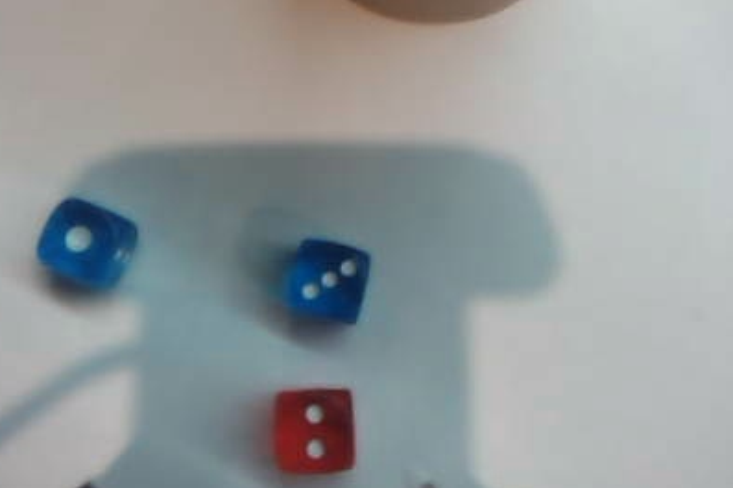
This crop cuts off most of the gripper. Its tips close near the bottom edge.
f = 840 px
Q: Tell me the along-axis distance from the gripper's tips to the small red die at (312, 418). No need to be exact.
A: 1 in in the pointing direction.
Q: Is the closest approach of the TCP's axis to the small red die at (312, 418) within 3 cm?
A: Yes
